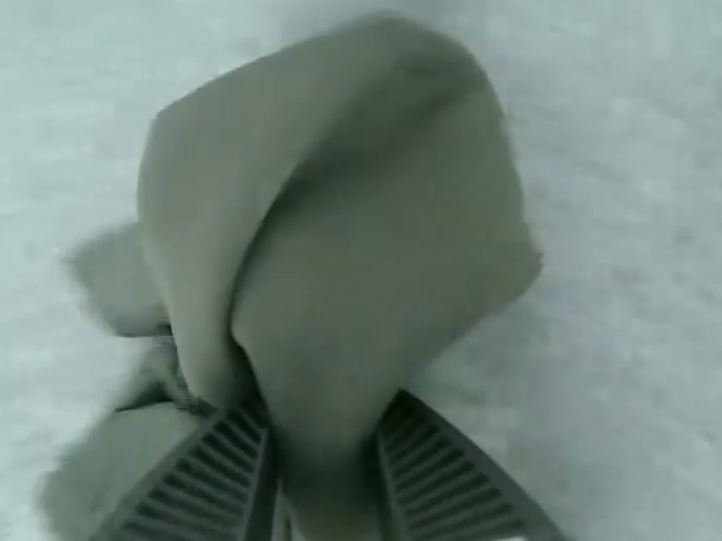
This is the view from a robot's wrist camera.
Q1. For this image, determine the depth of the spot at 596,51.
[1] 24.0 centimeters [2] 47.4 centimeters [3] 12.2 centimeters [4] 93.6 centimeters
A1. [1] 24.0 centimeters

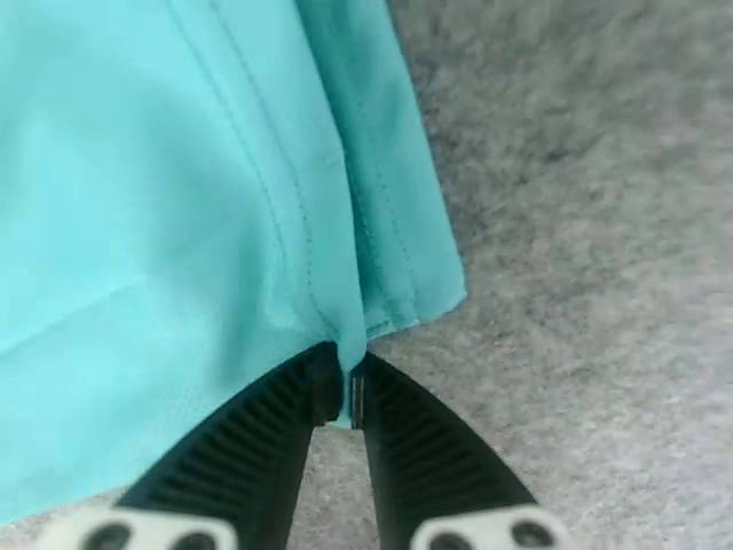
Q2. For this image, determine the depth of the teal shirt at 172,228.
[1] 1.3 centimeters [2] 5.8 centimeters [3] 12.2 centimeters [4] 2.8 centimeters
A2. [3] 12.2 centimeters

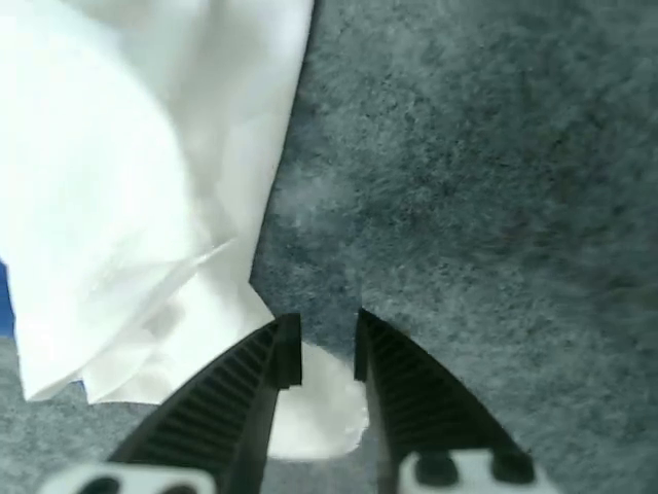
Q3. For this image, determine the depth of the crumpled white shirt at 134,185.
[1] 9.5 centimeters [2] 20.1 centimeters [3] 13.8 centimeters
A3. [1] 9.5 centimeters

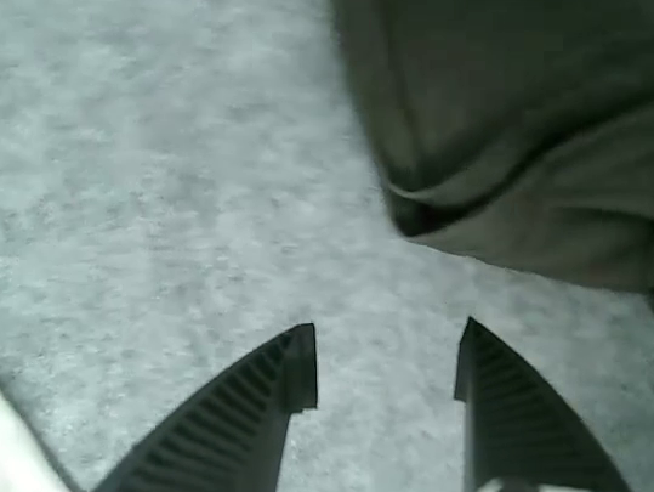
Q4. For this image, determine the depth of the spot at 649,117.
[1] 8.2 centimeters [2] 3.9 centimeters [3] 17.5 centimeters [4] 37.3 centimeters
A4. [3] 17.5 centimeters

